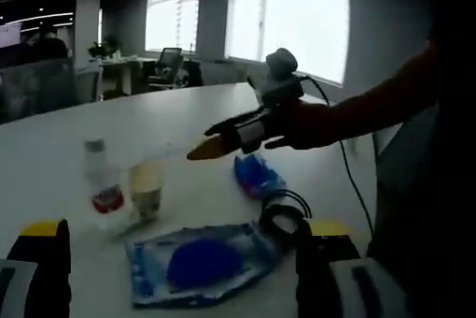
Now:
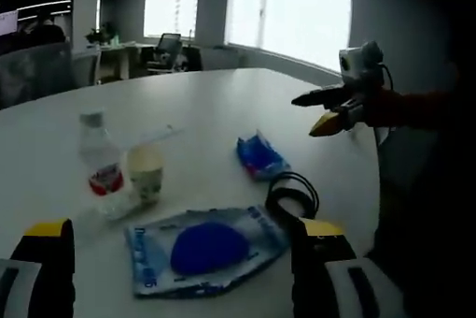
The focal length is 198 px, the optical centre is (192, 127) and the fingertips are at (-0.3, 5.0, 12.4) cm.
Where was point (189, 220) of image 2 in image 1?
[185, 236]
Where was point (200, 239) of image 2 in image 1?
[195, 255]
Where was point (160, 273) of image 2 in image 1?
[156, 285]
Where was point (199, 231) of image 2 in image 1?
[194, 247]
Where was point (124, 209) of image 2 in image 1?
[124, 225]
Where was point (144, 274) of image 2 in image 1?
[142, 286]
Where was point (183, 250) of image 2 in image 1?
[179, 264]
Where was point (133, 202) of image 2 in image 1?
[132, 220]
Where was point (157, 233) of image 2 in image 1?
[154, 248]
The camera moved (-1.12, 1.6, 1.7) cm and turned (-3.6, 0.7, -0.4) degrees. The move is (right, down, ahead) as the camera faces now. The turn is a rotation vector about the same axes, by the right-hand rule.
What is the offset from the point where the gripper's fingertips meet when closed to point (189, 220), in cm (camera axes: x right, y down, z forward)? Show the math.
Same point in image 1: (185, 236)
Lens distortion: too large to triangulate
Depth ≈ 27.4 cm
Right of the camera ≈ -0.3 cm
Down from the camera ≈ 13.8 cm
From the fingertips = (right, down, depth) - fingertips = (-0.3, 13.8, 27.4) - (-0.3, 5.0, 12.4) = (0.0, 8.8, 15.0) cm
Between the fingers? no
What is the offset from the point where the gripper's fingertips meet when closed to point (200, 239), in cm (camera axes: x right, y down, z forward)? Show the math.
Same point in image 1: (195, 255)
Lens distortion: too large to triangulate
Depth ≈ 24.6 cm
Right of the camera ≈ 1.1 cm
Down from the camera ≈ 15.7 cm
From the fingertips = (right, down, depth) - fingertips = (1.1, 15.7, 24.6) - (-0.3, 5.0, 12.4) = (1.4, 10.7, 12.2) cm
Between the fingers? no
